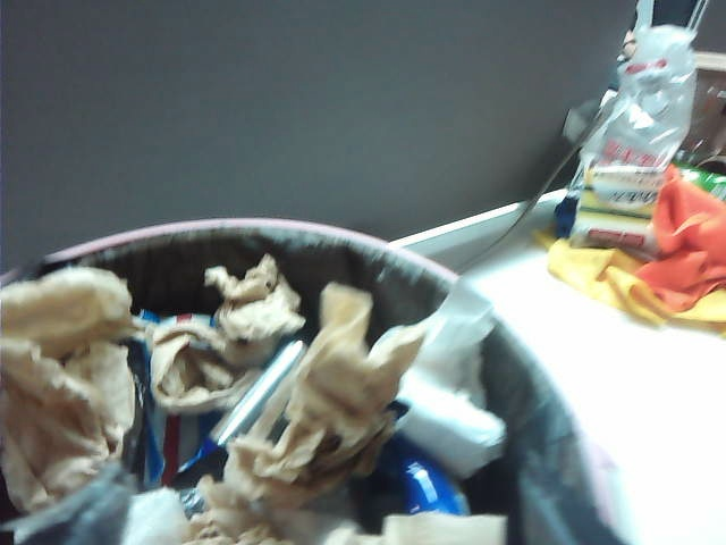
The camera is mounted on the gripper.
Tell me how far into the scene the point at [318, 223] sits, measured from the camera.
Options: 102.5 centimeters | 60.2 centimeters | 174.5 centimeters

60.2 centimeters

10 centimeters — is the point at [101, 333] closer than that to the camera?
Options: No | Yes

No

Could you estimate how far the point at [275, 199] is from the camera?
Options: 111.5 centimeters | 226.4 centimeters | 27.0 centimeters | 54.9 centimeters

54.9 centimeters

What distance is there between the point at [297, 484] and the point at [268, 33]?
Options: 40.2 centimeters | 21.8 centimeters

40.2 centimeters

